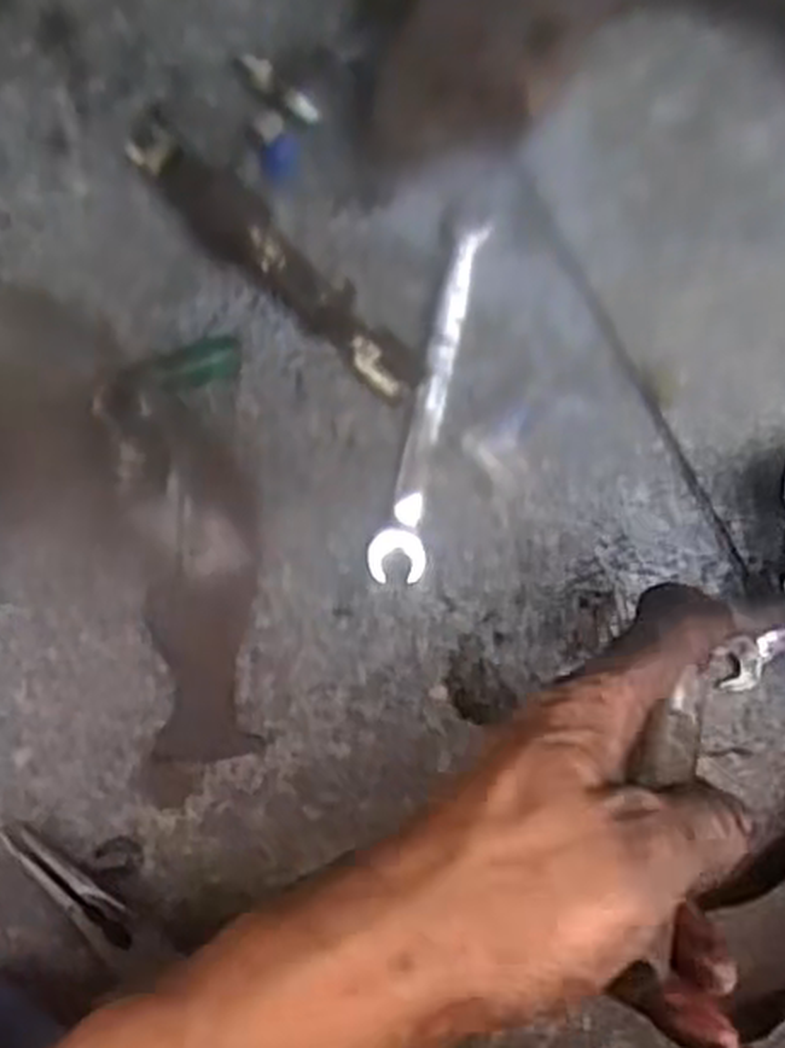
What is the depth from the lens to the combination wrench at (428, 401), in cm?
38.4
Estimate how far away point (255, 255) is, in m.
0.370
